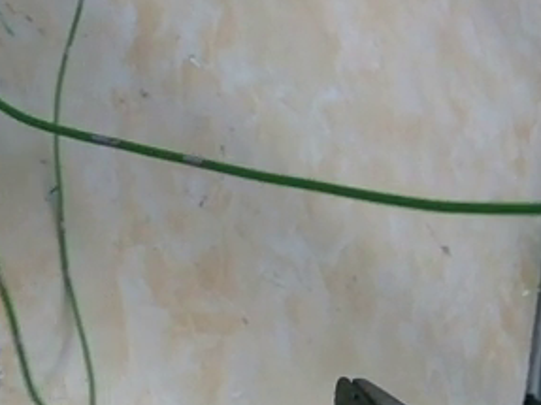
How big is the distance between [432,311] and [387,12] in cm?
14.1

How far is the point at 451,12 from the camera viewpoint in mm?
454

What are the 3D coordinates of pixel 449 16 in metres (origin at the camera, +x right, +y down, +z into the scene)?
(0.089, -0.094, 0.451)

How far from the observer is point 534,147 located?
49.4 cm

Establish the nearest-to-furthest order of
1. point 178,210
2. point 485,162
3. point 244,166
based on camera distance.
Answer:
1. point 178,210
2. point 244,166
3. point 485,162

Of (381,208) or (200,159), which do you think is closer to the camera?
(200,159)

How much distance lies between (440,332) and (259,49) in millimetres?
150

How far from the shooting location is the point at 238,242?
0.948 feet

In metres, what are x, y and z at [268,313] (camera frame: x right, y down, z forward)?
(-0.001, 0.040, 0.293)

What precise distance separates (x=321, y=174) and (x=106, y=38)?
10.9cm

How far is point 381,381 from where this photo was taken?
13.13 inches

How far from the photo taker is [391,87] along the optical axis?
39.2 cm

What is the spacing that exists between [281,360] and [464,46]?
0.234 metres

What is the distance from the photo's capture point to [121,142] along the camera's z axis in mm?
259

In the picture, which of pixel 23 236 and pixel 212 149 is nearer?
pixel 23 236

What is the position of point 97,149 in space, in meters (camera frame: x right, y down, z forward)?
(-0.054, -0.016, 0.251)

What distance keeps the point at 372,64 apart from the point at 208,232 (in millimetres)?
142

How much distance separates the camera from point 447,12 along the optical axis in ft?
1.483

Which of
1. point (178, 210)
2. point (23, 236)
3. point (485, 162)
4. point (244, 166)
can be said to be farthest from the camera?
point (485, 162)

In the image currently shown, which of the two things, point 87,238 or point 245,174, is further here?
point 245,174

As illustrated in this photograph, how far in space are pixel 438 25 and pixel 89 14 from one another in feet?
0.746

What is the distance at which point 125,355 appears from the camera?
0.240 m

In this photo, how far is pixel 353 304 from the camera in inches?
13.07
